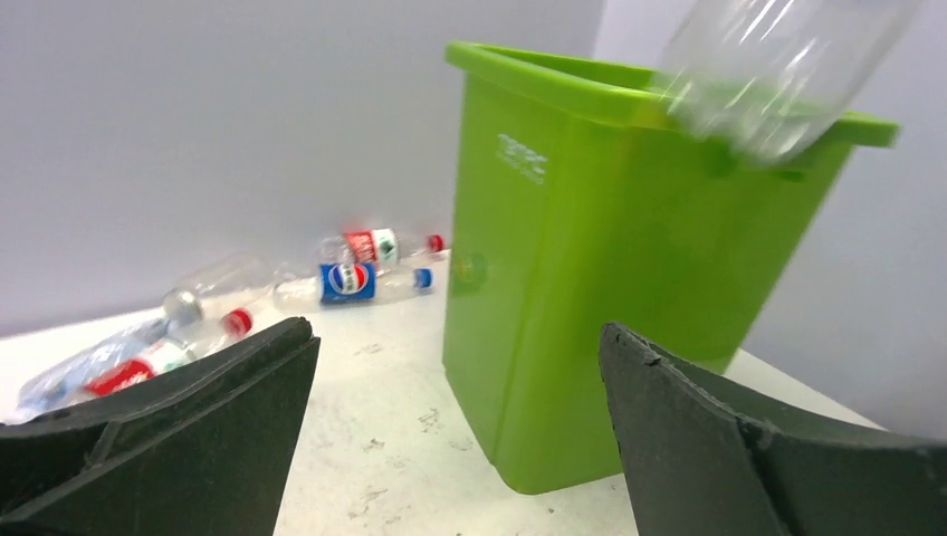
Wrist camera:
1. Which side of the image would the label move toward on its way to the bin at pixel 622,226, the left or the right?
right
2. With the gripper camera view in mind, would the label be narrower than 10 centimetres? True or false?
true
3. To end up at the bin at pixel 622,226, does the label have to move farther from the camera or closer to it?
closer
